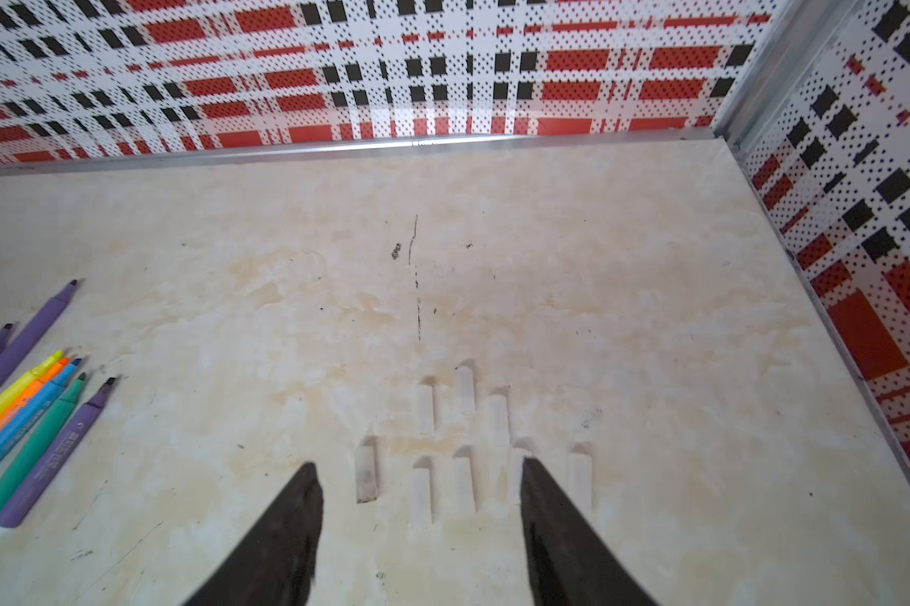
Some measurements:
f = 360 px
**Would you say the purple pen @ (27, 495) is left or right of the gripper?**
Hmm, left.

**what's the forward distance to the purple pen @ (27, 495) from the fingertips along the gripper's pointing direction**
Something like 13.0 centimeters.

